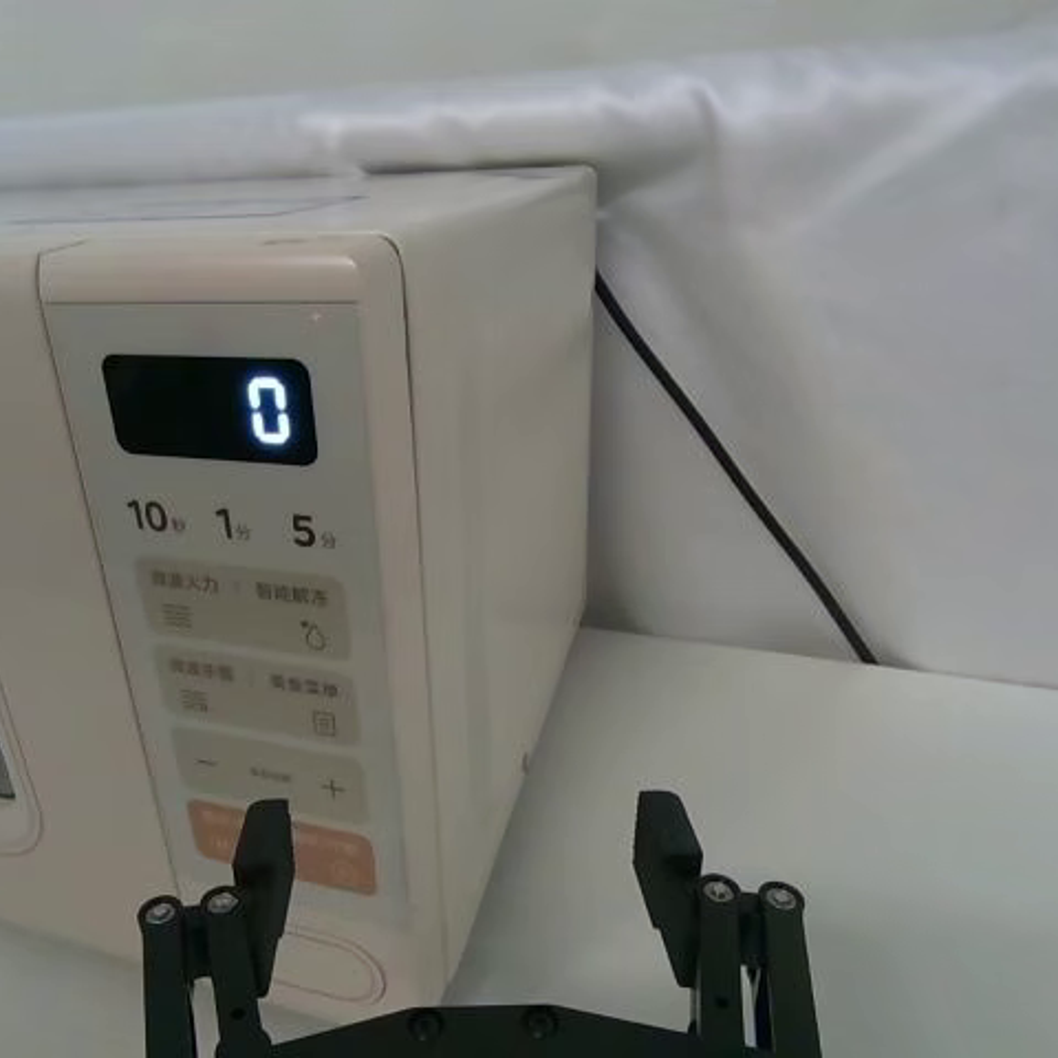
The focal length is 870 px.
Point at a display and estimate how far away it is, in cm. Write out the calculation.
Position in the image: (234, 408)
Edges: (207, 456), (211, 357)
Apparent size = sqrt((211 - 207)**2 + (456 - 357)**2) = 99 px
Real size ~ 2.3 cm
Depth = focal length * real size / apparent size = 870 * 2.3 / 99 = 20.2 cm
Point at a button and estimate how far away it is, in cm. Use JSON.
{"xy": [322, 783], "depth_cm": 23.2}
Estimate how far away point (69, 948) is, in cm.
32.5
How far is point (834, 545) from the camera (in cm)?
45.2
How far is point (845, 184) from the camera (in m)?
0.37
